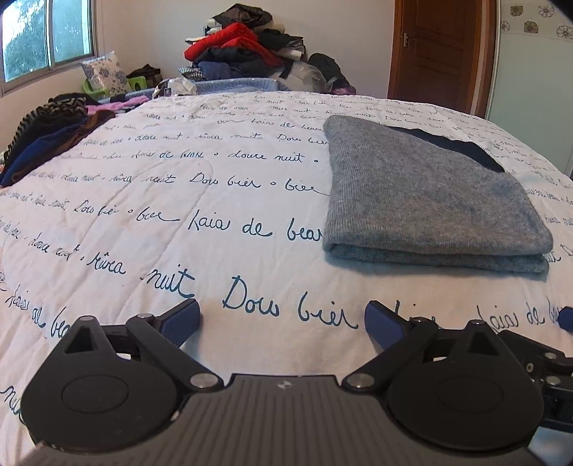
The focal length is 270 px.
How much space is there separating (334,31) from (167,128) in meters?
2.232

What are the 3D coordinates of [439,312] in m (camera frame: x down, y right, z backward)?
(0.046, 0.101, -0.147)

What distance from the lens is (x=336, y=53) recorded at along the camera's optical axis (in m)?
1.904

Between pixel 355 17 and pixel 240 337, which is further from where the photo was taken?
pixel 355 17

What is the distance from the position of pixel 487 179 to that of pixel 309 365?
0.968 feet

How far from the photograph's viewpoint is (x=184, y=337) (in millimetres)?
120

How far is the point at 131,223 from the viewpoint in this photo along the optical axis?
21.8 centimetres

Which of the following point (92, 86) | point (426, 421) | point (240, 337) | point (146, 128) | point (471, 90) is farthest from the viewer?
point (471, 90)

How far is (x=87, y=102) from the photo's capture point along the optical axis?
2.688ft

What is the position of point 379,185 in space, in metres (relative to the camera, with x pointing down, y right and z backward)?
(-0.050, 0.085, -0.223)

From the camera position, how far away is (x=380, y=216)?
0.607ft

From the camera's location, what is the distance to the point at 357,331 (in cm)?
14.3

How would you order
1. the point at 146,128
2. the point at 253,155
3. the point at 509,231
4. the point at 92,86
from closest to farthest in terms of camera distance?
the point at 509,231
the point at 253,155
the point at 146,128
the point at 92,86

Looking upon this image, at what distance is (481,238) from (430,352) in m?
0.137

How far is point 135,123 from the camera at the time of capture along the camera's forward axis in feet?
1.402

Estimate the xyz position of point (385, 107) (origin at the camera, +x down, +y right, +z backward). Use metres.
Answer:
(-0.309, 0.236, -0.529)

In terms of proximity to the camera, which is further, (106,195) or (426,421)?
(106,195)

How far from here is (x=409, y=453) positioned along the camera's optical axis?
36mm

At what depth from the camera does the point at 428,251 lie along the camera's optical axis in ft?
0.545

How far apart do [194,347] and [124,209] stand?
0.570 feet

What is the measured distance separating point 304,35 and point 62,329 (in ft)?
8.331

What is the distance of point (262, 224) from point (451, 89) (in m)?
2.676

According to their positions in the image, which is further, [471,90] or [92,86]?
[471,90]
